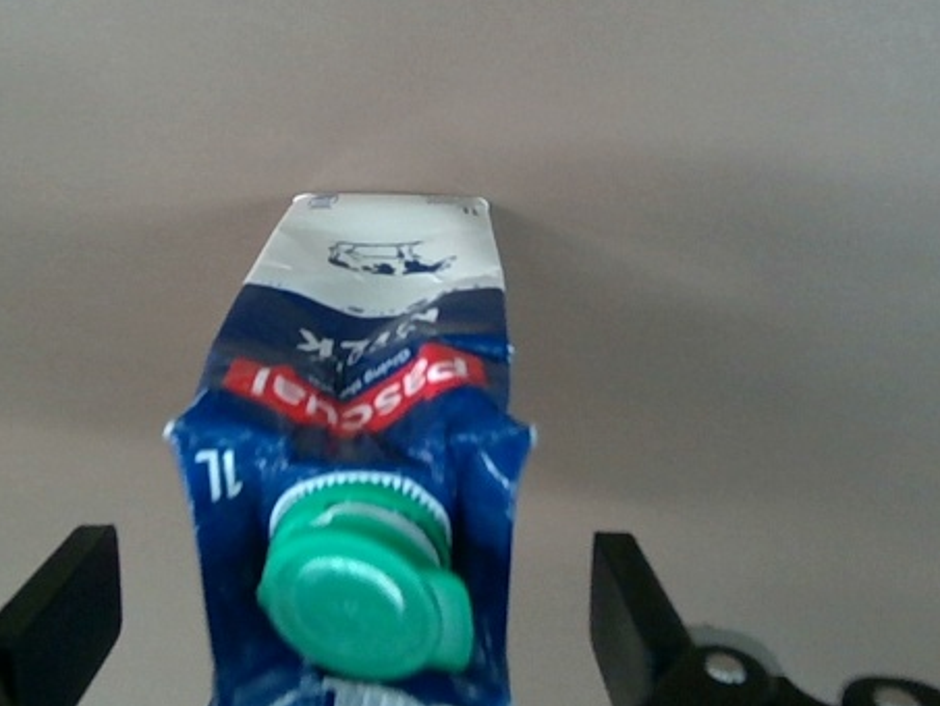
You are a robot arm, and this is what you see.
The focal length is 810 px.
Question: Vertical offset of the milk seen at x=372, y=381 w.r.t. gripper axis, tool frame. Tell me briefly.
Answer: Should be 1.4 inches up.

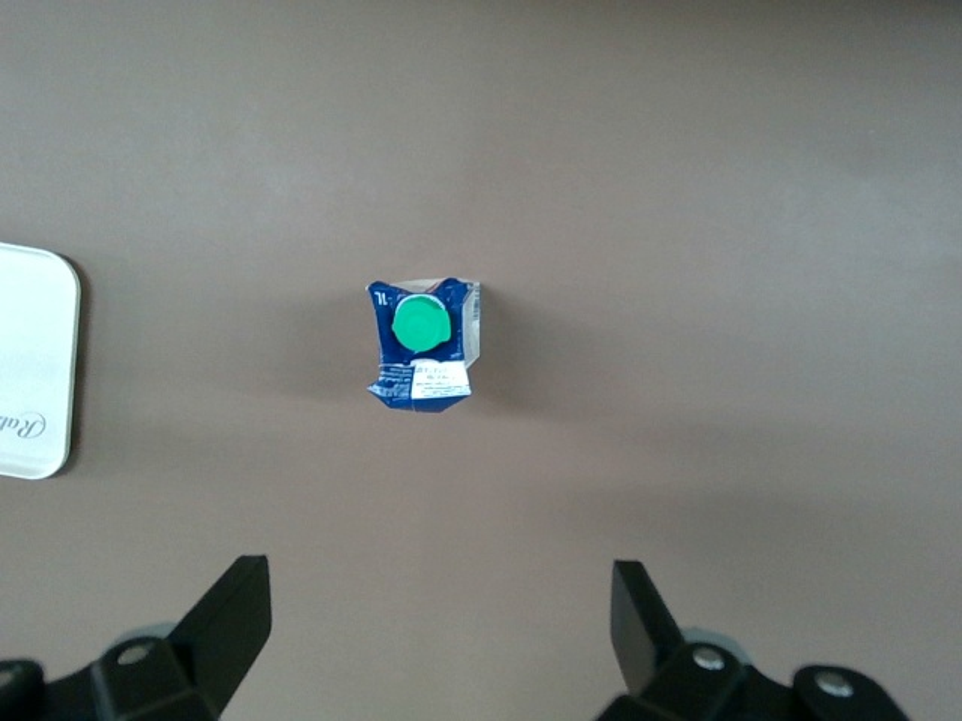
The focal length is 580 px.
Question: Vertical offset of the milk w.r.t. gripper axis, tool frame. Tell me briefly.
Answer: Should be 2.0 inches up.

